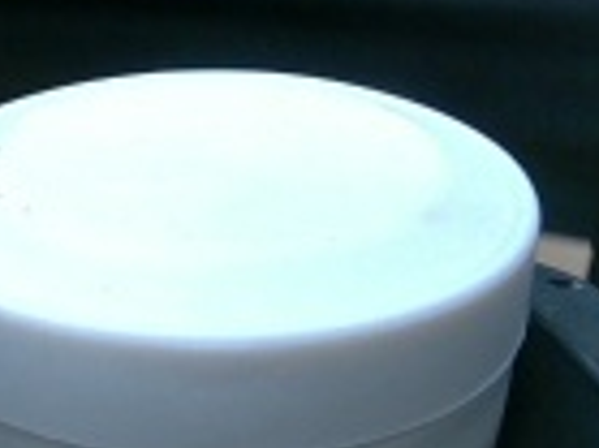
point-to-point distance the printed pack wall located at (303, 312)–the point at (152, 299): not in view
the point at (114, 329) depth: 62 mm
distance camera to the lid located at (213, 295): 66 mm
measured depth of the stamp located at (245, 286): no stamp in view
distance between the point at (140, 290) and the point at (540, 432): 42 mm
